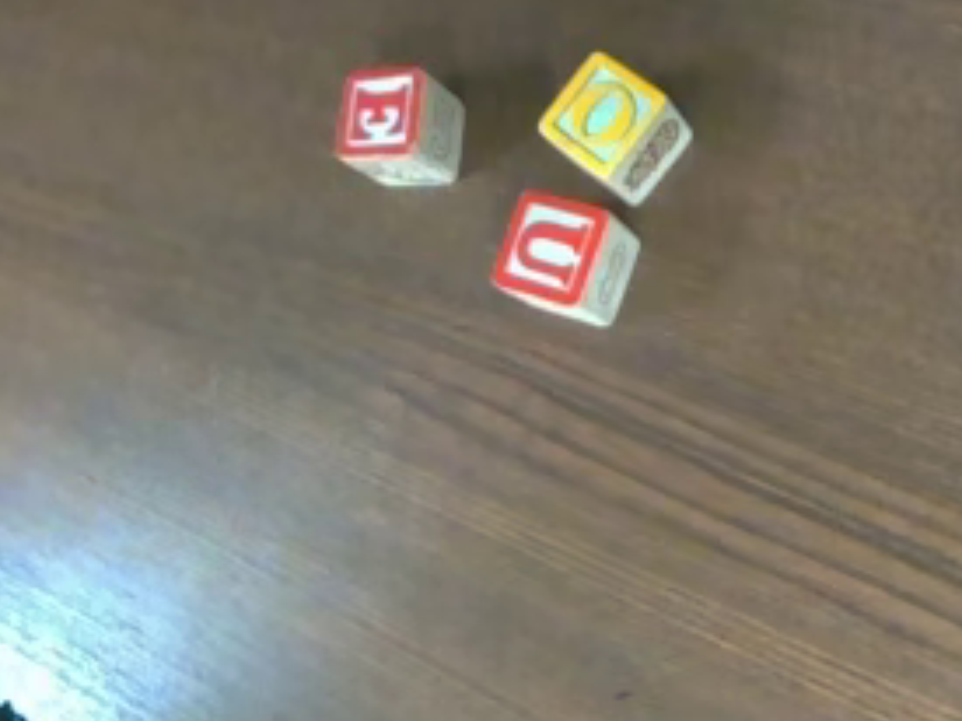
Let's figure out how wide the red-faced block at (571, 250) is.
a: 0.025 metres
b: 0.038 metres
b
